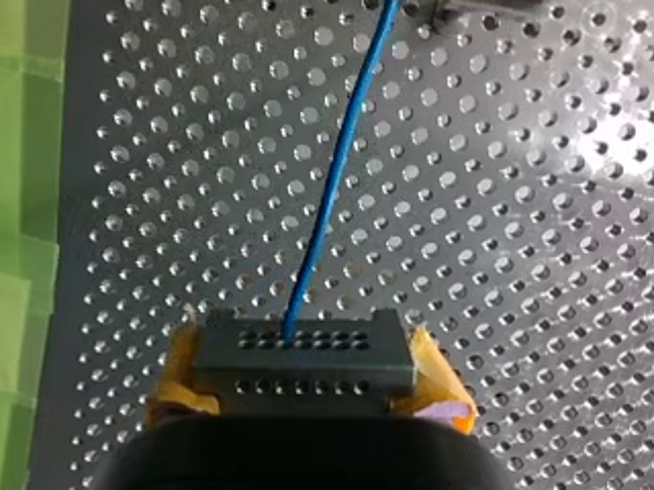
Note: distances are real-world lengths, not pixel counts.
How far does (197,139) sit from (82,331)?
0.140 meters

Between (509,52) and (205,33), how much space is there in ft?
0.508

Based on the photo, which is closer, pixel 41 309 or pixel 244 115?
pixel 244 115

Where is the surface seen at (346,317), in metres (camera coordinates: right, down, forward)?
(0.011, 0.042, 0.358)

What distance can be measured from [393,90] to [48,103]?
0.188m

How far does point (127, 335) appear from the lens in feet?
1.209

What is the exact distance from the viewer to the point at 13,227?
35.4cm

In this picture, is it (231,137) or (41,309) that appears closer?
(231,137)

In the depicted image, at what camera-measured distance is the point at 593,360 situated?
35.7cm

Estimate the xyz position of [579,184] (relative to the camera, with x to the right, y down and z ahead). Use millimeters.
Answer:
(132, -31, 332)

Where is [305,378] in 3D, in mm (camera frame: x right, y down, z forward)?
(-4, 25, 115)

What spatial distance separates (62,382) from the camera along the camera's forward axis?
37.9 cm

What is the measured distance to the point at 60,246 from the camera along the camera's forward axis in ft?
1.167

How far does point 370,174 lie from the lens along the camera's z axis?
1.101ft

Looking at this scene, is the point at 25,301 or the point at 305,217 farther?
the point at 25,301

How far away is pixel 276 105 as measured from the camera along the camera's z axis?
32.9cm

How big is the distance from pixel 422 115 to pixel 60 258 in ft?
0.731

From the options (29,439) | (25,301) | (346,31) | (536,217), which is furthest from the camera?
(29,439)

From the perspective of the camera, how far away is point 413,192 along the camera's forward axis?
0.337m

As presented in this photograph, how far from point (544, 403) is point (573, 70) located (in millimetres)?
186

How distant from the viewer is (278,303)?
14.10 inches

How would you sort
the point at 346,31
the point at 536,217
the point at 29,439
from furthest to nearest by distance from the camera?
1. the point at 29,439
2. the point at 536,217
3. the point at 346,31

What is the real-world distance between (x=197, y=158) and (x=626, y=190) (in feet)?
0.755
